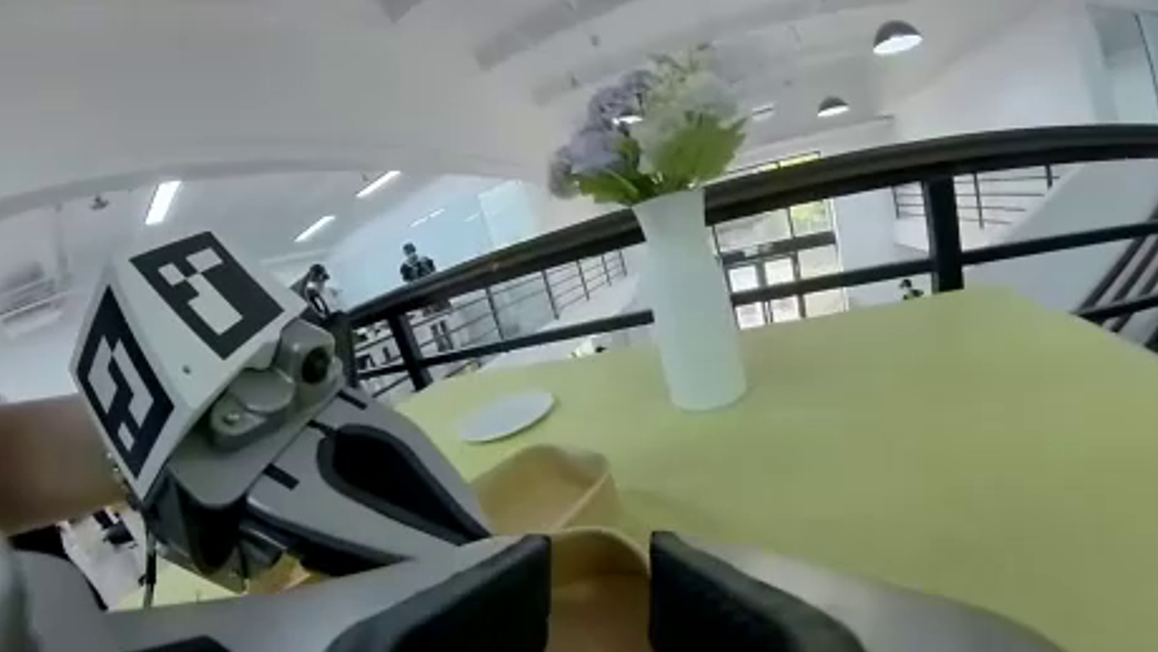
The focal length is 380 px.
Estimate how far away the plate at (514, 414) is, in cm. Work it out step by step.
True span ≈ 14.6 cm
Opposite edges: (458, 435), (552, 398)
Apparent span = sqrt((552 - 458)^2 + (435 - 398)^2) = 101 px
Depth = focal length * true span / apparent span = 380 * 14.6 / 101 = 54.9 cm
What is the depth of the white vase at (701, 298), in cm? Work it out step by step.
True span ≈ 8.6 cm
Opposite edges: (653, 310), (729, 292)
Apparent span = sqrt((729 - 653)^2 + (310 - 292)^2) = 78 px
Depth = focal length * true span / apparent span = 380 * 8.6 / 78 = 41.9 cm
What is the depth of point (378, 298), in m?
1.052
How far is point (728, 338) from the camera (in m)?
0.403
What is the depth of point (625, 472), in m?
0.347
